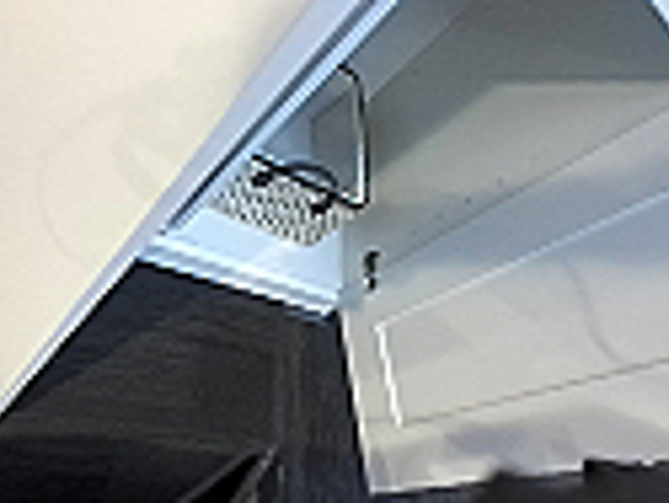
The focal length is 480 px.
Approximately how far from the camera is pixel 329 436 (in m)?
0.986

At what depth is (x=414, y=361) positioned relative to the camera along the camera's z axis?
838 mm

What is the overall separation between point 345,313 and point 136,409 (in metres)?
0.447

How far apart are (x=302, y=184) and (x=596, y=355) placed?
1.764 feet

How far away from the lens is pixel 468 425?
2.373 feet

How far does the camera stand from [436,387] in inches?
31.03

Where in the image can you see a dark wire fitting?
(307,179)

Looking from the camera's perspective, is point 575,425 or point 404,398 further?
point 404,398

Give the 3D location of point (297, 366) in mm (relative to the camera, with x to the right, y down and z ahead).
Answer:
(-79, 244, 1008)

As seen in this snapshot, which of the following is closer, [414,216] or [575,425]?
[575,425]

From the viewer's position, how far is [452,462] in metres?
0.730

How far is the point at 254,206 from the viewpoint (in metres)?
0.916

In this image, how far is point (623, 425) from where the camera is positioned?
1.822ft

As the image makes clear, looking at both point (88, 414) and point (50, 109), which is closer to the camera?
point (50, 109)

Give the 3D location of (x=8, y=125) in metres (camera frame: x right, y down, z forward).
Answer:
(-0.206, -0.079, 0.304)

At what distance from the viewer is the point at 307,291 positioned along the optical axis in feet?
3.325

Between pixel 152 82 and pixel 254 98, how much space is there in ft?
0.177

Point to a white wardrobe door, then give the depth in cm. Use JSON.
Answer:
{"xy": [66, 163], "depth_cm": 25.0}

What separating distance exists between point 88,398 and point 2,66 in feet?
1.888
